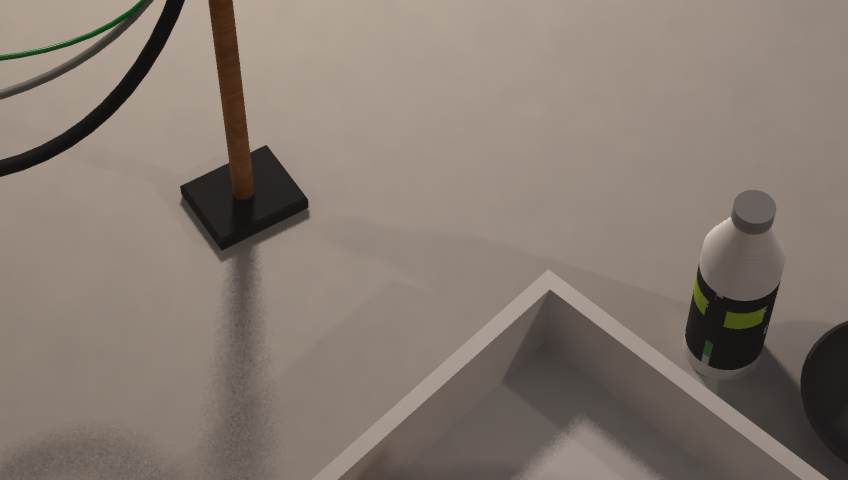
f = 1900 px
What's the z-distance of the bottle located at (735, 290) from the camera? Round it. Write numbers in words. one hundred thirty-seven centimetres
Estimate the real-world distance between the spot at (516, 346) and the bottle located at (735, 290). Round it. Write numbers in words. eighteen centimetres
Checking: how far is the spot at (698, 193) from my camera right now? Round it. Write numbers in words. one hundred fifty-seven centimetres
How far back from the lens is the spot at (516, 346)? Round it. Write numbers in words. one hundred forty-four centimetres
